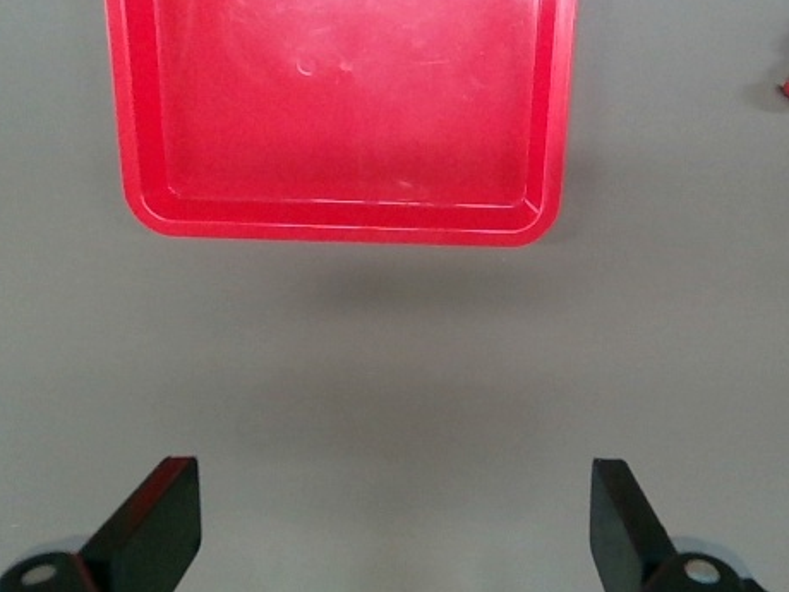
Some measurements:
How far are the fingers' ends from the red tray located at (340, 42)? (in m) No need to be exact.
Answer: Roughly 0.40 meters.
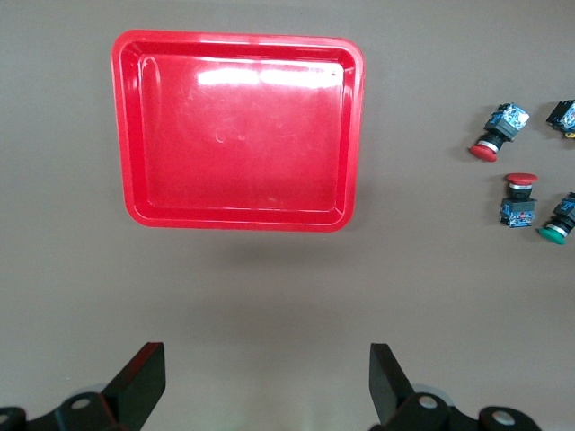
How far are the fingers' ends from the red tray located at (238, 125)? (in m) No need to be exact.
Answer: Roughly 0.40 meters.
